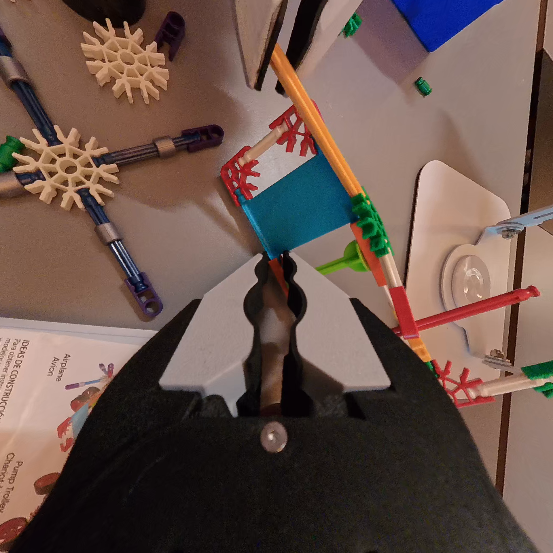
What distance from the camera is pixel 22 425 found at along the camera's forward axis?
0.093 m

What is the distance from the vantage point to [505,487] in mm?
273

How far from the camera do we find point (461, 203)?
0.241 metres

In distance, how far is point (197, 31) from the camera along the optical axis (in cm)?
14.0

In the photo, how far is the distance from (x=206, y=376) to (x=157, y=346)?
21 mm

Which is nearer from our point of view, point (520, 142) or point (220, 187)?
point (220, 187)

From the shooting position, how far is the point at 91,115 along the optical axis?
0.388ft

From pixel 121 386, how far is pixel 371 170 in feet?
0.710

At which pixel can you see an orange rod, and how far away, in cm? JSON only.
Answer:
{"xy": [276, 270], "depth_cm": 14.8}

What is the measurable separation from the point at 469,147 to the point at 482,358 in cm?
22.4

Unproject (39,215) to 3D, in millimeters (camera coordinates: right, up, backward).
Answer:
(-112, 29, -110)

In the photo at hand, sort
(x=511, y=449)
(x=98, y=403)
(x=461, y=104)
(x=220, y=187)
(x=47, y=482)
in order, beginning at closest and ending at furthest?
(x=98, y=403) → (x=47, y=482) → (x=220, y=187) → (x=461, y=104) → (x=511, y=449)

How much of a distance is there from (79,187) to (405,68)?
28.0 cm

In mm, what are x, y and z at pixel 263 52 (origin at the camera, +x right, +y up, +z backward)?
(-4, 78, -80)

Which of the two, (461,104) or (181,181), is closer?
(181,181)

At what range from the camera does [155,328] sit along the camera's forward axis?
129 mm

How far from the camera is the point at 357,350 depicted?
0.073 m

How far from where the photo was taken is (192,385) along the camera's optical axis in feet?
0.207
